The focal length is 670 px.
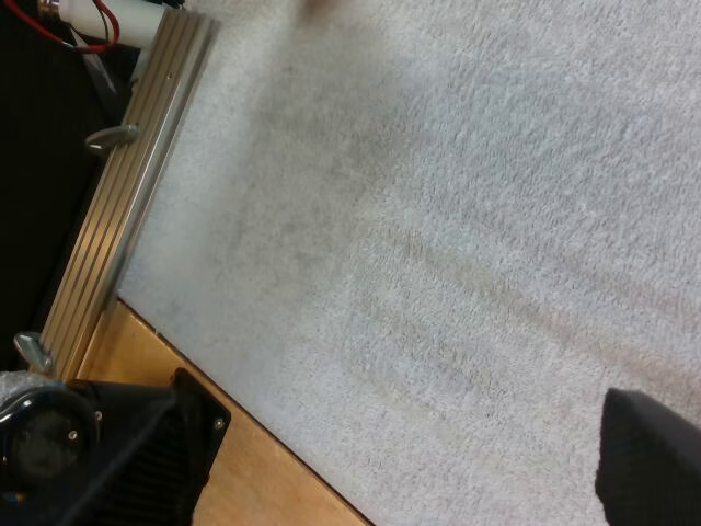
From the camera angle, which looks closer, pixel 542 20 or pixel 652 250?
pixel 652 250

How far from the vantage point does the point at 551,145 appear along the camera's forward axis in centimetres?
34.2

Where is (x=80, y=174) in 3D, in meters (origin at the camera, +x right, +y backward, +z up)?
(-0.357, -0.864, 0.126)

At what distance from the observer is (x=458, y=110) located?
38.8cm

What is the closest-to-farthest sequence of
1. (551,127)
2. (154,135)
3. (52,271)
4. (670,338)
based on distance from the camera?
(670,338), (551,127), (154,135), (52,271)

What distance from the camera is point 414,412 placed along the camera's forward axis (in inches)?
14.45

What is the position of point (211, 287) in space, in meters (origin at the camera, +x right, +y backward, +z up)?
(-0.115, -0.525, -0.011)

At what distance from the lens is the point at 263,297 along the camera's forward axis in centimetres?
47.7

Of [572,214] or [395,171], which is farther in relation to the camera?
[395,171]

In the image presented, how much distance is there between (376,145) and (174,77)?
294 mm

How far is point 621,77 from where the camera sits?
1.063 feet

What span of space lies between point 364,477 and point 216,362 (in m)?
0.168

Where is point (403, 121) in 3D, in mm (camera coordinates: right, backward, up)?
(28, -416, 95)

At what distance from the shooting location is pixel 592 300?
1.021ft

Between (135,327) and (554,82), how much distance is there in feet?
1.415

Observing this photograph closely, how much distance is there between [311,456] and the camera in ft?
1.357

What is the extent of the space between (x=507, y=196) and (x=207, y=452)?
279 millimetres

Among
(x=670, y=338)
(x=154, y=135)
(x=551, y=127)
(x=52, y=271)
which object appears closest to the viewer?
(x=670, y=338)

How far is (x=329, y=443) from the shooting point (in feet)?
1.331

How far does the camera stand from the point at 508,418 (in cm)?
32.8

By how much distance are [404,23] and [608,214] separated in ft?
0.653

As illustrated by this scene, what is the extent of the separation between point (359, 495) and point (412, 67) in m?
0.261

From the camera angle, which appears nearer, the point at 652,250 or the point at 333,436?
the point at 652,250
